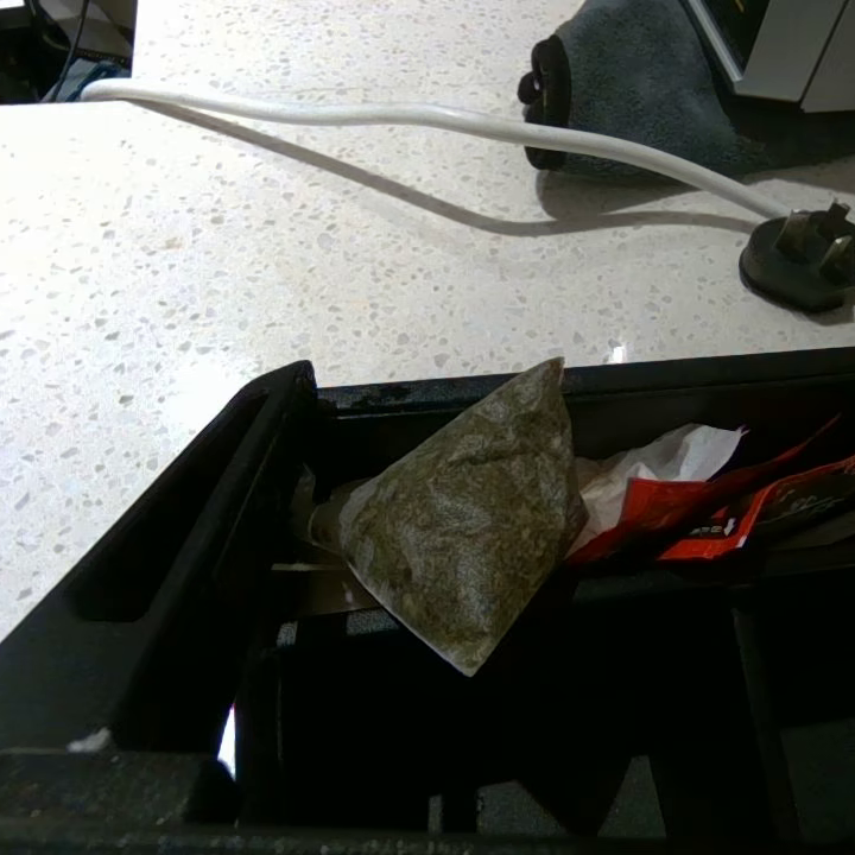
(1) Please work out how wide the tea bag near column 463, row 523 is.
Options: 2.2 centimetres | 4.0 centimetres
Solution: 4.0 centimetres
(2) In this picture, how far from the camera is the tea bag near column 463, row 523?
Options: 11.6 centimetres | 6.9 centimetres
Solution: 11.6 centimetres
